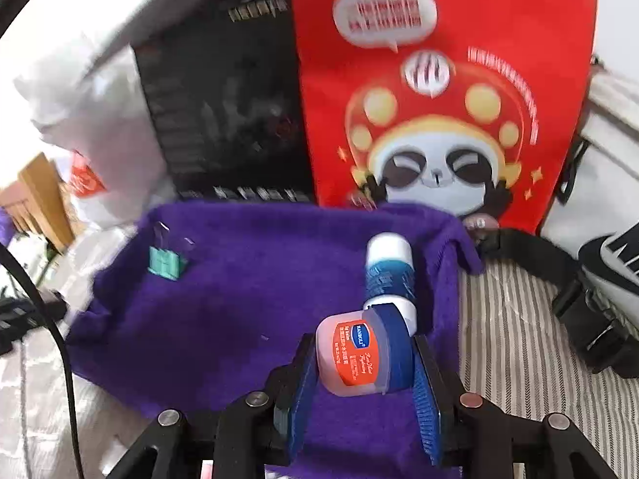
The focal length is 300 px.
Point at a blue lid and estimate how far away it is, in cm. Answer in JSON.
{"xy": [400, 343], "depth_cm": 10.7}
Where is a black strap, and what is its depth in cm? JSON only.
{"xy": [601, 341], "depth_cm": 17.0}
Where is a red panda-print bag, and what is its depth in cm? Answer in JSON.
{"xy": [445, 56], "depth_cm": 17.1}
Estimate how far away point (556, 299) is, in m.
0.218
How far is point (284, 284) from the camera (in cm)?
24.8
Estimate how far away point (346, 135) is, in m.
0.233
